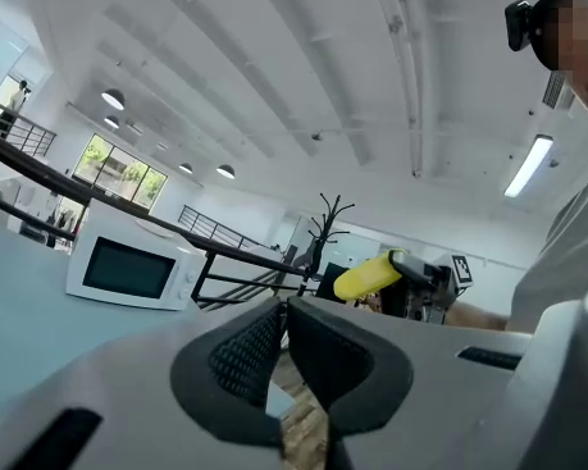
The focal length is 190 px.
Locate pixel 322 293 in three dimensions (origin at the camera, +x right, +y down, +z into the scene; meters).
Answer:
(0.307, 0.647, 2.109)

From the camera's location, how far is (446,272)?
27.7 cm

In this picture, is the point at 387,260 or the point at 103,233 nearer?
the point at 387,260

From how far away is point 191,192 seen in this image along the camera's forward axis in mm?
6431

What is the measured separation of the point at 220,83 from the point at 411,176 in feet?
15.314

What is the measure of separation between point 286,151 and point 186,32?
3898 mm

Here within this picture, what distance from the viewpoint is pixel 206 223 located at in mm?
6022

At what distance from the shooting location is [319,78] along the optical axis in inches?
86.10

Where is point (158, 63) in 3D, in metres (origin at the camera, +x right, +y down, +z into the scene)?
(-2.987, -3.671, 2.630)

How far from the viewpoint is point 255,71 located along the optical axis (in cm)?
269.3

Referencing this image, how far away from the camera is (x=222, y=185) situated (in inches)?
253.93

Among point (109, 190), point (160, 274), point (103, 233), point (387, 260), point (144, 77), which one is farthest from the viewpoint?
point (109, 190)

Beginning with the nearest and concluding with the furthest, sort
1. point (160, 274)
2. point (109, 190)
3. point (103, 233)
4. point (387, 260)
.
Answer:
point (387, 260) < point (103, 233) < point (160, 274) < point (109, 190)

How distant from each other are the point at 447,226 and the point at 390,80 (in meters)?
3.011

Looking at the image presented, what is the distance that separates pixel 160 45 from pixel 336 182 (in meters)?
5.147

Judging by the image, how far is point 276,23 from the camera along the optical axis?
65.07 inches

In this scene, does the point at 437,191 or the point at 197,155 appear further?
the point at 197,155

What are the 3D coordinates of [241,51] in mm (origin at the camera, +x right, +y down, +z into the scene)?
(-862, -3061, 2309)

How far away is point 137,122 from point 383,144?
7114mm

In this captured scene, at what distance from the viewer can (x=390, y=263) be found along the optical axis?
0.925 ft

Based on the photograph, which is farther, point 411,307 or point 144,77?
point 144,77

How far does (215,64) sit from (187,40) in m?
0.726

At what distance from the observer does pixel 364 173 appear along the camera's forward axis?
14.415ft
